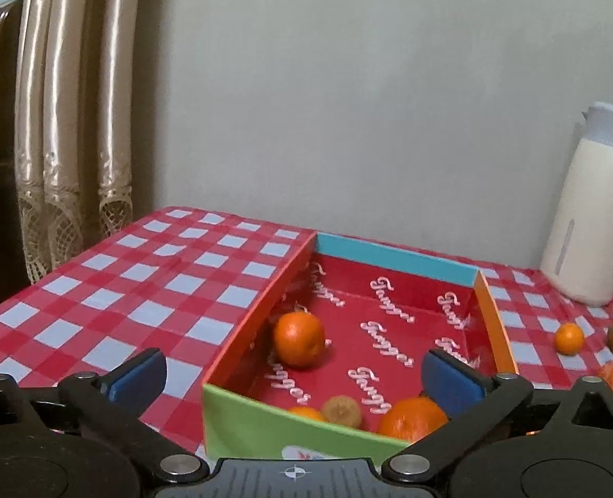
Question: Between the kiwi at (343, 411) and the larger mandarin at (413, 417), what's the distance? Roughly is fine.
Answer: 0.04 m

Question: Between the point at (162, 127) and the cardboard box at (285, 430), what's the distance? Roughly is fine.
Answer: 0.57 m

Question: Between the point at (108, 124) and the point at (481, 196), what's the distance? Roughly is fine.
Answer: 0.57 m

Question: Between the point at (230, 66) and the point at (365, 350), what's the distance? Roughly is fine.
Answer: 0.46 m

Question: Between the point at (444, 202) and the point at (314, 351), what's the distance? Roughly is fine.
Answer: 0.38 m

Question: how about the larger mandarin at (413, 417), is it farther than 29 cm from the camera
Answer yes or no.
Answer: no

